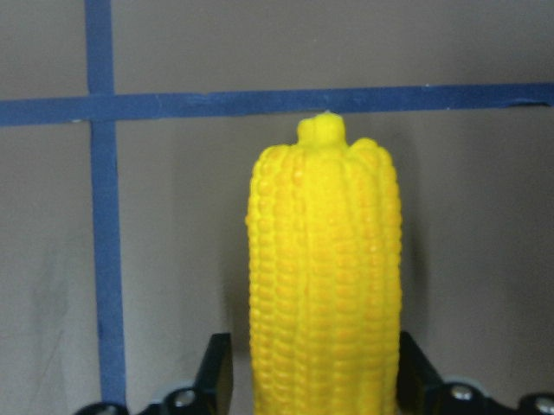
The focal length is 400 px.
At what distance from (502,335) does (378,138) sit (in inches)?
3.83

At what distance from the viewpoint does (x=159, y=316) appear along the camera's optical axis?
0.16 metres

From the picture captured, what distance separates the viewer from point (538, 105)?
16.6 cm

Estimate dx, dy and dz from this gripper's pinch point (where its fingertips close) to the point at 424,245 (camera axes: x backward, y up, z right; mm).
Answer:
(-4, 43, 48)

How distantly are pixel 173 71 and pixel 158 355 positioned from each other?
0.11m

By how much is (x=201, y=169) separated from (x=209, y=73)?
3.8 cm

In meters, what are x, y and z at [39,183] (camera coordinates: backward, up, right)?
(-0.155, 0.010, -0.093)

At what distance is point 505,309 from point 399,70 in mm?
108

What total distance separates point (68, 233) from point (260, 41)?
0.350 feet

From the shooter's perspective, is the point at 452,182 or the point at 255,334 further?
the point at 452,182

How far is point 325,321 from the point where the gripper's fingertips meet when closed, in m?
0.05

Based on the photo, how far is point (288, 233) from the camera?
0.12 m

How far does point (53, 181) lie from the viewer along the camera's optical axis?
0.511 feet

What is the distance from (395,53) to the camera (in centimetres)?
16.3

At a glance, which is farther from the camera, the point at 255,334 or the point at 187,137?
the point at 187,137

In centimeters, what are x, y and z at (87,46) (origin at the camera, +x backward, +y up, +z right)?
(-15.6, 6.3, -7.4)

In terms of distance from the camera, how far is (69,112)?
15.6cm

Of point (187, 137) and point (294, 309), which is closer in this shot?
point (294, 309)

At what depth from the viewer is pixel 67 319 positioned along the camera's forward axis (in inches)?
6.18

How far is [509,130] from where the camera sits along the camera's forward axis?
0.17m

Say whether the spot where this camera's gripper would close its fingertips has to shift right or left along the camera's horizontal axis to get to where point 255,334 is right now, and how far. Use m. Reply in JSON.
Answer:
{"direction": "left", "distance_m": 0.019}

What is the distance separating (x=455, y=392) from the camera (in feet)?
0.35

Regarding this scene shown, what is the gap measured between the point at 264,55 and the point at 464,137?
8.8 centimetres

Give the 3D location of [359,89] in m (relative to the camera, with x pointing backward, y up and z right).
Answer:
(-0.162, 0.048, 0.033)
